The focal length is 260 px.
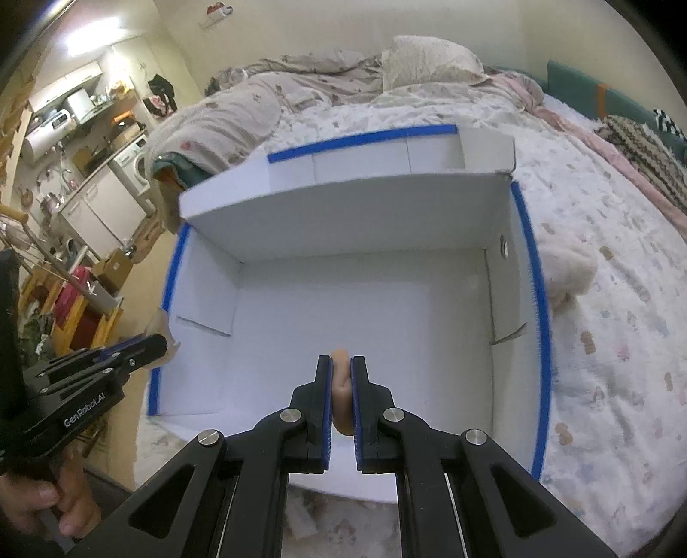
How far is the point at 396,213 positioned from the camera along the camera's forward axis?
0.234 metres

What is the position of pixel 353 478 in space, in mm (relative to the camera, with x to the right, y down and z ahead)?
(9, 130, 158)

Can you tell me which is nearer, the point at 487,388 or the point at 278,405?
the point at 487,388

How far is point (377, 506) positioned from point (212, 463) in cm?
22.4

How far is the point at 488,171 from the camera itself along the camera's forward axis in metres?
0.167

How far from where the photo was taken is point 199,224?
26.7 centimetres

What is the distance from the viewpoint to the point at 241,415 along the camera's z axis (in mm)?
291

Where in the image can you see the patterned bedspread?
(614,356)

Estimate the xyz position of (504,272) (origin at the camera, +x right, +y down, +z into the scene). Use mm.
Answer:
(153, -23, 214)

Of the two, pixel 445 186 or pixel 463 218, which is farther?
pixel 463 218

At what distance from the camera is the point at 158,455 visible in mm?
267

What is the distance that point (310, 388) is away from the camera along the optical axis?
0.095 metres

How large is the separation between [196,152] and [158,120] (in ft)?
9.541

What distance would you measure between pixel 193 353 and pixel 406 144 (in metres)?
0.427

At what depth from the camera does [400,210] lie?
22.8cm

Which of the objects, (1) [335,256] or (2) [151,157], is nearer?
(1) [335,256]

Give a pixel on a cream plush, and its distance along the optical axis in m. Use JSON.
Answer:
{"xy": [567, 275], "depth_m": 0.196}

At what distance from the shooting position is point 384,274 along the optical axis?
297 mm

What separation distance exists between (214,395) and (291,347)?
12.5 centimetres
